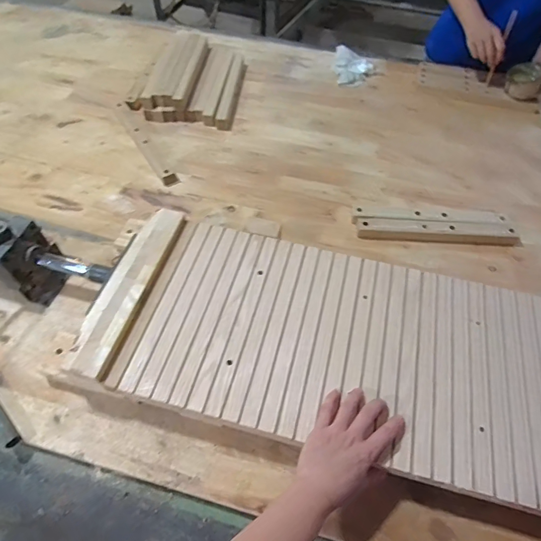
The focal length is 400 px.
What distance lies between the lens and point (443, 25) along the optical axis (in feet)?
3.773

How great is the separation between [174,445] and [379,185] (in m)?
0.653

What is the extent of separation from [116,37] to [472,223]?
1.152 meters

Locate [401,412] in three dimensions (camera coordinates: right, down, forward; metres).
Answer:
(0.176, 0.190, 0.533)

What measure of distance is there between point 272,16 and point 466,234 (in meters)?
1.897

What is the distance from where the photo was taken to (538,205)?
861 mm

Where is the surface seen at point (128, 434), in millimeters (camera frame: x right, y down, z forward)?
(-206, 238, 577)

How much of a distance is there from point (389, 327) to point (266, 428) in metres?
0.239

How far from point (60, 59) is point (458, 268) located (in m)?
1.201

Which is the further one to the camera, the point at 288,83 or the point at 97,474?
the point at 288,83

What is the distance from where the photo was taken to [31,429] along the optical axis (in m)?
0.576

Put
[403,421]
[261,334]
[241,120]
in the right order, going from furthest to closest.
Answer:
[241,120] > [261,334] > [403,421]

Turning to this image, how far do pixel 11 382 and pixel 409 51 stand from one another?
8.560ft

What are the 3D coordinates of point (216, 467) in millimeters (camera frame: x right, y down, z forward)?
(-74, 271, 548)

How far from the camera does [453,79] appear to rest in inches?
43.28

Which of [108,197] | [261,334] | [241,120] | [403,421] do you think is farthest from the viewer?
[241,120]

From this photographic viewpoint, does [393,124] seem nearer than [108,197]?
No

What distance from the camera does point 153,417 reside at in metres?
0.592

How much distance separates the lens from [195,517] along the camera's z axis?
53.3 centimetres

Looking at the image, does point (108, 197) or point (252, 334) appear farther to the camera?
point (108, 197)

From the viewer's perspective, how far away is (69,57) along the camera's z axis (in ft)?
3.786

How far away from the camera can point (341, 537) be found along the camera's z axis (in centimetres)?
51.3

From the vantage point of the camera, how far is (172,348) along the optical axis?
22.77 inches
